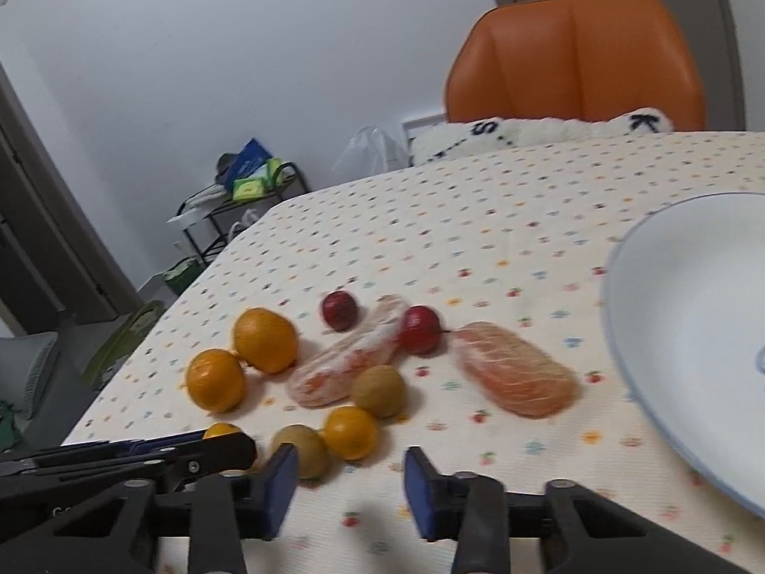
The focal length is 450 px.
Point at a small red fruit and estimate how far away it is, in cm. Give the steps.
Position in the image: (338, 310)
Edges: (323, 319), (356, 302)
Size in pixels = √((356 − 323)² + (319 − 302)²) = 37 px
Physical size ≈ 2.3 cm
Distance = focal length × physical size ÷ size in pixels = 450 × 2.3 ÷ 37 = 28.0 cm
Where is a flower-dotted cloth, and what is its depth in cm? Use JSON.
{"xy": [508, 237], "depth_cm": 29.7}
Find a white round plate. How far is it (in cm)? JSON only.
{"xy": [711, 286], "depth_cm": 17.5}
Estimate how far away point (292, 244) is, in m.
0.433
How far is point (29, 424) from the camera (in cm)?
122.3
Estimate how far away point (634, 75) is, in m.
0.490
